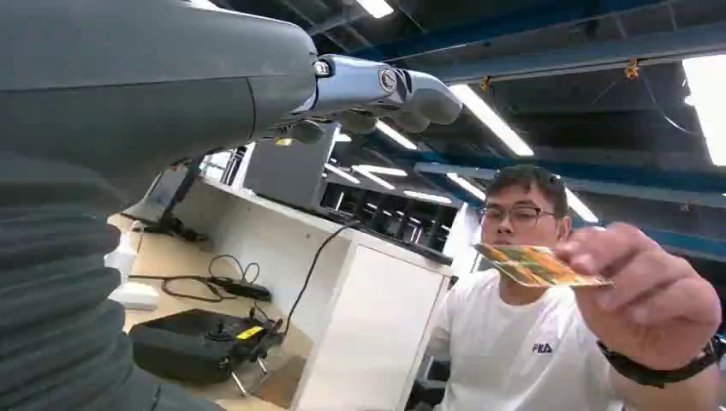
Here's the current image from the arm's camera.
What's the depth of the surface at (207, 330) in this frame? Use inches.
That's 19.0in.
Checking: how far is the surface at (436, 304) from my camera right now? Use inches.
The depth is 23.1in.
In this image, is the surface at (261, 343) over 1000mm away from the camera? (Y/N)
N
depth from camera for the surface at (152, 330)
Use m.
Roughly 0.445m.
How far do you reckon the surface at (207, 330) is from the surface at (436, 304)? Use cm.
approx 33.5cm
